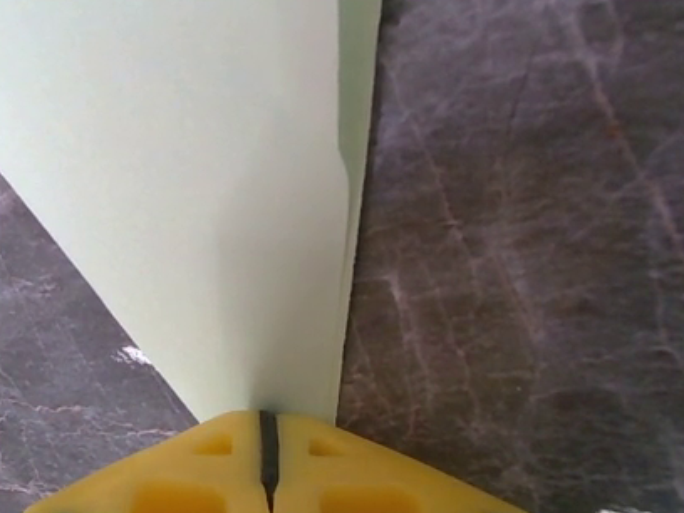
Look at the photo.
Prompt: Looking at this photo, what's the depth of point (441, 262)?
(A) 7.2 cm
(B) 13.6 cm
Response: (A) 7.2 cm

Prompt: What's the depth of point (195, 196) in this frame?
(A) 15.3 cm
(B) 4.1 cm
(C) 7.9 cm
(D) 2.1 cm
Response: (C) 7.9 cm

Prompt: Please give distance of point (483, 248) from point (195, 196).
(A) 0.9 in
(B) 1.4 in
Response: (B) 1.4 in

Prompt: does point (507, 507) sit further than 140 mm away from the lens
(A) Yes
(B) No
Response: (B) No

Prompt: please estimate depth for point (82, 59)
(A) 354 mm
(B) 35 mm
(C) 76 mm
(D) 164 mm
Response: (C) 76 mm

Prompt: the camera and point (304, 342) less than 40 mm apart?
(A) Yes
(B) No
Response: (B) No

